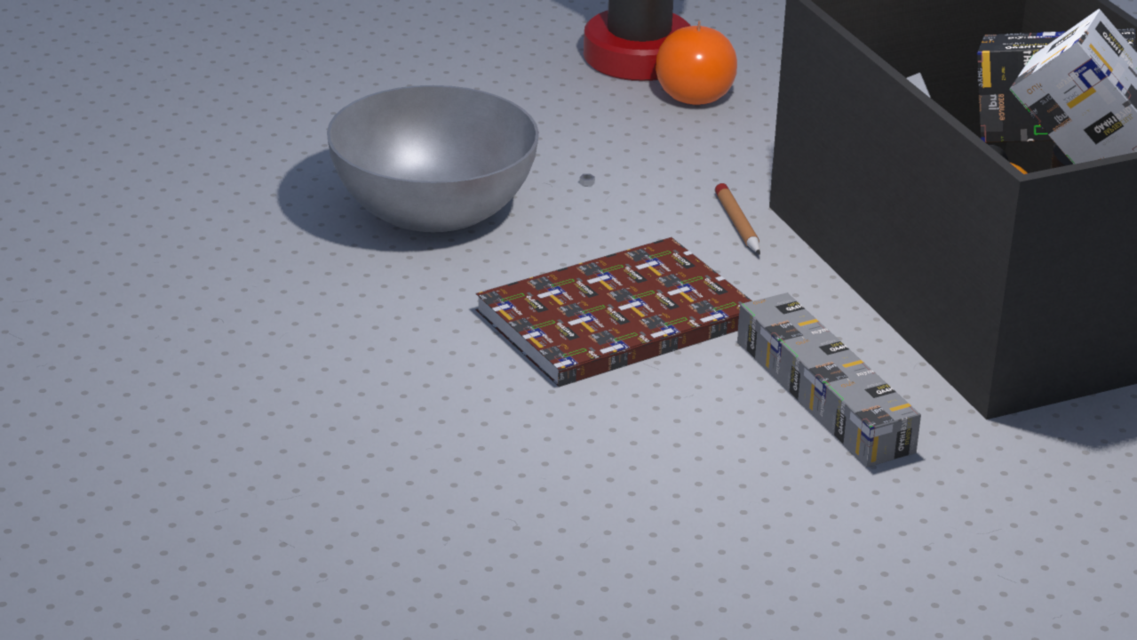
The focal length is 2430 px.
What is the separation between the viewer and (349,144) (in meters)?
2.247

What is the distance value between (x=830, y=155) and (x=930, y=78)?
0.180 metres

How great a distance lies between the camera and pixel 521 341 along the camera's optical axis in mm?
2039

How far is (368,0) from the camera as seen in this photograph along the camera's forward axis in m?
2.637

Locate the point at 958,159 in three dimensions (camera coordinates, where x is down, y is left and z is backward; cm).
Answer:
(-12.8, -31.1, -193.7)

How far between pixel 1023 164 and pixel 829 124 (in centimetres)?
28.0

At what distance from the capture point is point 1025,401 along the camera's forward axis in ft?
6.502

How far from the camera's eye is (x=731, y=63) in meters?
2.413

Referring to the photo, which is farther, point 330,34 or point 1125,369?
point 330,34

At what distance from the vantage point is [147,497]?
6.076ft

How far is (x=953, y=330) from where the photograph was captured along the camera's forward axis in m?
1.995

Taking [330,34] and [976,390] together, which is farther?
[330,34]

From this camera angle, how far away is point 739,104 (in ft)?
8.032

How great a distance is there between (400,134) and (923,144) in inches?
21.36

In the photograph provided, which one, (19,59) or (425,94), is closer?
(425,94)

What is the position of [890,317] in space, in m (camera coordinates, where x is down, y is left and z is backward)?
(-0.002, -0.277, -2.091)

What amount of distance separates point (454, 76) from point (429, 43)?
0.084 m

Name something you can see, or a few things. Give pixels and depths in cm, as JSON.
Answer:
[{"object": "bowl", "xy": [433, 152], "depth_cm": 229.3}]
